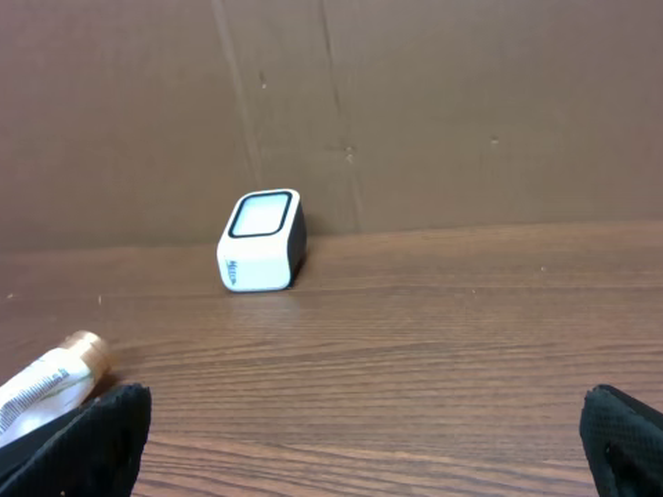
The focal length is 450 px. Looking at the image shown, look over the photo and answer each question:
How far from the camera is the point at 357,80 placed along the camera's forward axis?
57.3 centimetres

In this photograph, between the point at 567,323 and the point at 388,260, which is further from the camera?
the point at 388,260

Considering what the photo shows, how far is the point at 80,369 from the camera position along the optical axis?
0.401m

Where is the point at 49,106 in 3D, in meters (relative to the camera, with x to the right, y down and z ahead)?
(-0.447, -0.225, 0.736)

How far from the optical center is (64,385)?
0.388 metres

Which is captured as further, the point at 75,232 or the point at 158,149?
the point at 75,232

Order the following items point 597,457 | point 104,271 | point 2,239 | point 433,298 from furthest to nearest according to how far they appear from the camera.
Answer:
point 2,239
point 104,271
point 433,298
point 597,457

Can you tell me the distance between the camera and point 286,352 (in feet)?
1.410

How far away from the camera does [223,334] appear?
18.85 inches

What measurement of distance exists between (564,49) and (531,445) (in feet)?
1.412

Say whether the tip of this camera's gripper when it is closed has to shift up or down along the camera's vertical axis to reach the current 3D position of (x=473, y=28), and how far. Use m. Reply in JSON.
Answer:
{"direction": "up", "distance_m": 0.290}

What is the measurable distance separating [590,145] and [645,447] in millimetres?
547

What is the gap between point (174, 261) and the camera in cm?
68.9

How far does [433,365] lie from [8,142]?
2.668ft

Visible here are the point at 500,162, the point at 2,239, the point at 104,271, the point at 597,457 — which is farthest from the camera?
the point at 2,239

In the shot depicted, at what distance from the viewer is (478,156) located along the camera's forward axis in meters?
0.569

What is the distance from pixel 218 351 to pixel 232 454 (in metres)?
0.137

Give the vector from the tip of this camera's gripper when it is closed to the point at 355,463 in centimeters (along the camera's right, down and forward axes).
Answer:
(1.0, 11.1, 20.8)

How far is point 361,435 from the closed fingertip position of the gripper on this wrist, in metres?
0.250

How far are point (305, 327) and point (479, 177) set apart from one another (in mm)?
306

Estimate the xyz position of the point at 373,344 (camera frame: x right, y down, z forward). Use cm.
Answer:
(4.0, 8.9, 41.5)

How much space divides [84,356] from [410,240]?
394mm

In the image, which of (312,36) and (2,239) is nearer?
(312,36)

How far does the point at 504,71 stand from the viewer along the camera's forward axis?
515 millimetres

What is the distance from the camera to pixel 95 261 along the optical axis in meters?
0.750

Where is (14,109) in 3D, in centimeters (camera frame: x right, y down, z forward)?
(-51.6, -22.7, 76.1)

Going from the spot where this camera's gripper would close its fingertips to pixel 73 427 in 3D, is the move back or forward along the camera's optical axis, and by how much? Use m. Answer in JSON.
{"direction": "back", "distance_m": 0.019}
